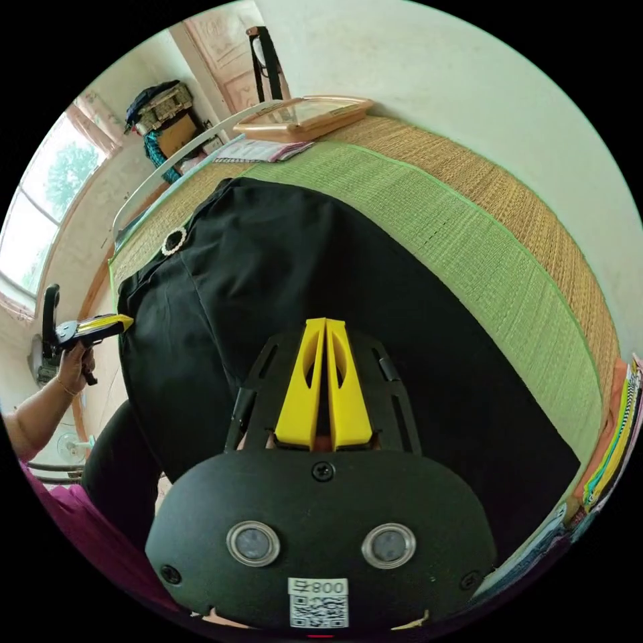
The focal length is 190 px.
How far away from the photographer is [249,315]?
0.241 meters

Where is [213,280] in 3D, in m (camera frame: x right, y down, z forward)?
(-0.175, -0.074, 0.263)

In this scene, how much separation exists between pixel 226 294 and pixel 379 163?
1.326 feet

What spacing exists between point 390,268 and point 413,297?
1.98 inches

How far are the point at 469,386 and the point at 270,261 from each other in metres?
0.322

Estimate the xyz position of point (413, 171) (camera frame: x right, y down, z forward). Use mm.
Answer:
(185, -325, 283)

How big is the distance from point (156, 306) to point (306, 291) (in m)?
0.310

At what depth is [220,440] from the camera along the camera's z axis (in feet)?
0.690

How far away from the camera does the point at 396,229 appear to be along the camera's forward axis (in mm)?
260

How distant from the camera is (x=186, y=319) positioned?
25.8 cm

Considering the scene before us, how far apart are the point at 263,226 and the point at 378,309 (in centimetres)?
23.1

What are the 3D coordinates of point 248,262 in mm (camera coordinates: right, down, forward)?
(-117, -100, 264)

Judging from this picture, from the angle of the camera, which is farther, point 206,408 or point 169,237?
point 169,237

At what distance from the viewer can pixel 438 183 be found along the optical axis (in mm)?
268

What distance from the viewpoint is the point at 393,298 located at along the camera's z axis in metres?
0.229

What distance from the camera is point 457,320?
0.213 m

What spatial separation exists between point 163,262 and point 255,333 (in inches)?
12.42

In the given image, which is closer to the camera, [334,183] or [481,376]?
[481,376]

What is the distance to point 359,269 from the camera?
0.794ft

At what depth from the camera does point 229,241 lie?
284 mm
